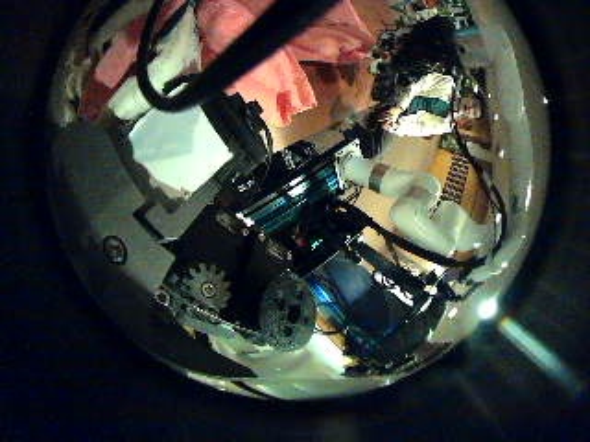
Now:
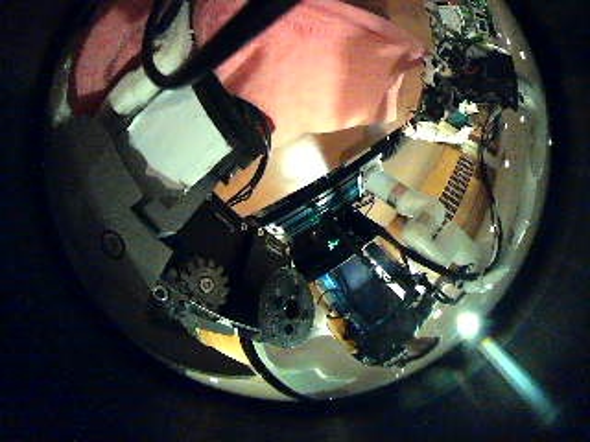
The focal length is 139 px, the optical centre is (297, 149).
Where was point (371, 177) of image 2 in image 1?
[349, 165]
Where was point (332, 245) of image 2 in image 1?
[317, 244]
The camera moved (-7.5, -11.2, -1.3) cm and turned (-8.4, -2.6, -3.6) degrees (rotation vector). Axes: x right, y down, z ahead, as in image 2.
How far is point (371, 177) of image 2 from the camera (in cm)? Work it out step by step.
In image 1: (349, 165)
Lens distortion: too large to triangulate
Depth ≈ 47.6 cm
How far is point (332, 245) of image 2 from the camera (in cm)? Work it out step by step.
In image 1: (317, 244)
Lens distortion: too large to triangulate
Depth ≈ 47.1 cm
